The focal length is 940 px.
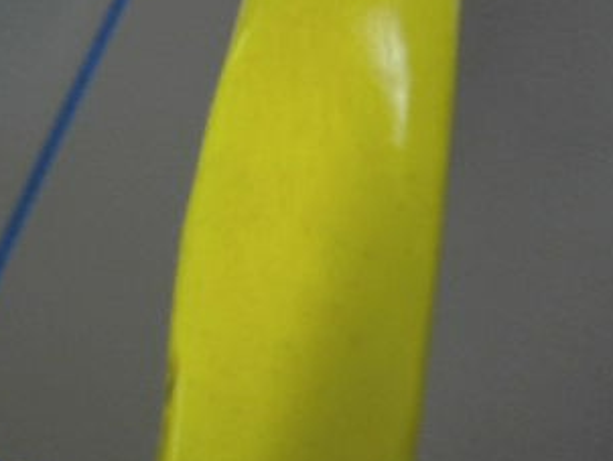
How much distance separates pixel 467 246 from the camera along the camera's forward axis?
0.438 metres

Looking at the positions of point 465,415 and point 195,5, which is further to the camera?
point 195,5

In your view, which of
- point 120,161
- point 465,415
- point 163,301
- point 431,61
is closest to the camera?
point 431,61

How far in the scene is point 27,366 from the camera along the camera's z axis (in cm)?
46.3

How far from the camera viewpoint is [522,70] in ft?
1.511

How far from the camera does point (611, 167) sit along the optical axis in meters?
0.437

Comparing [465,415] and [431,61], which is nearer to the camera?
[431,61]

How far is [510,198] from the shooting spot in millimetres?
441

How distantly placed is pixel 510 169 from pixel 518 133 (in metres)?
0.019

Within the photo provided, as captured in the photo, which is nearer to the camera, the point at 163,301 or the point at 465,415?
the point at 465,415

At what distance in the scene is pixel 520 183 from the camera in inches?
17.42

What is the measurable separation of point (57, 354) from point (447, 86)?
35.9 cm

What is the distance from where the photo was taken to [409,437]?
5.36 inches

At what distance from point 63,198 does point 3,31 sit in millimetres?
125

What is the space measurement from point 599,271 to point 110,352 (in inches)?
8.85

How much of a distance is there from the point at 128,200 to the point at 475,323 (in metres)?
0.182

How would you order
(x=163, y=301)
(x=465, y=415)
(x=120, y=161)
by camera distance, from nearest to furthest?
(x=465, y=415) → (x=163, y=301) → (x=120, y=161)

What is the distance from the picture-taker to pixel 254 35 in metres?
0.146

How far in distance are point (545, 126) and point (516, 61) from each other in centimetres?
3.7

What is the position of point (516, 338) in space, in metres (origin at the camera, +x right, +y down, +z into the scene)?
(0.088, 0.044, 0.421)

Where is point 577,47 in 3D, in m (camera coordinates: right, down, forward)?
(0.127, -0.087, 0.458)

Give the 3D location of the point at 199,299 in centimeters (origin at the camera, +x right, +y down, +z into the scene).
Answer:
(-1.6, 1.0, 13.8)

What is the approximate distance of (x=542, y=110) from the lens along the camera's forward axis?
17.77 inches
